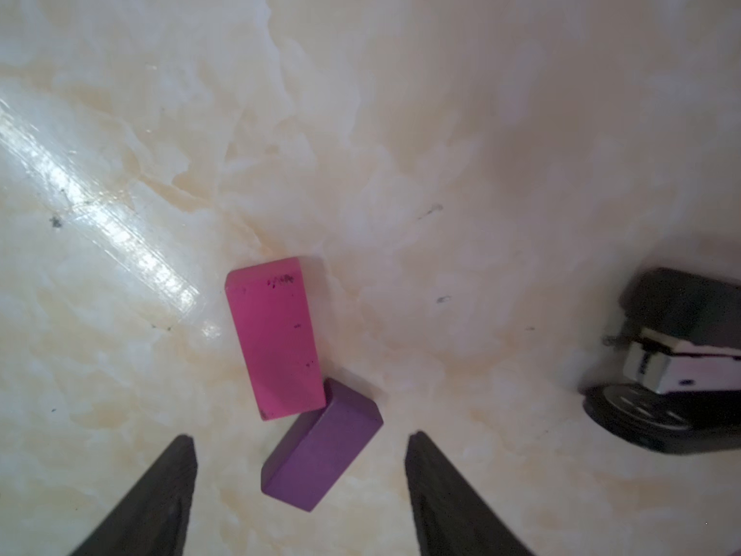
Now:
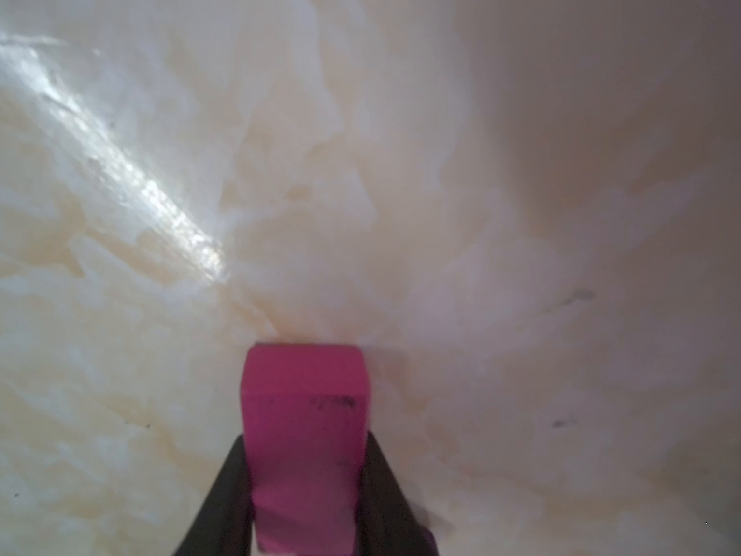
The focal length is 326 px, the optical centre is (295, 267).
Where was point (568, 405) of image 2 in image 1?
[444, 285]
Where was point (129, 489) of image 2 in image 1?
[149, 391]
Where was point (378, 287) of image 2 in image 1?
[322, 208]
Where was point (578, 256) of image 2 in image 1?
[429, 183]
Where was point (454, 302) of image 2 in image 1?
[367, 216]
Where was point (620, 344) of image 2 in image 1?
[463, 239]
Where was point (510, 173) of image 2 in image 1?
[386, 135]
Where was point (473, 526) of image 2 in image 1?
[401, 393]
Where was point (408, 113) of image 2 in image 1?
[329, 103]
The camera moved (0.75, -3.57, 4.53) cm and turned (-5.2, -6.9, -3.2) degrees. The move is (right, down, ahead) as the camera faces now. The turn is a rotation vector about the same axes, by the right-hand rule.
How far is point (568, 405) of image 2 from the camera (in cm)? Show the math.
In image 1: (444, 285)
Lens distortion: small, but non-square pixels can throw off triangulation
Estimated depth ≈ 8.7 cm
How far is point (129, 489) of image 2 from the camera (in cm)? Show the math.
In image 1: (149, 391)
Lens distortion: small, but non-square pixels can throw off triangulation
Estimated depth ≈ 11.1 cm
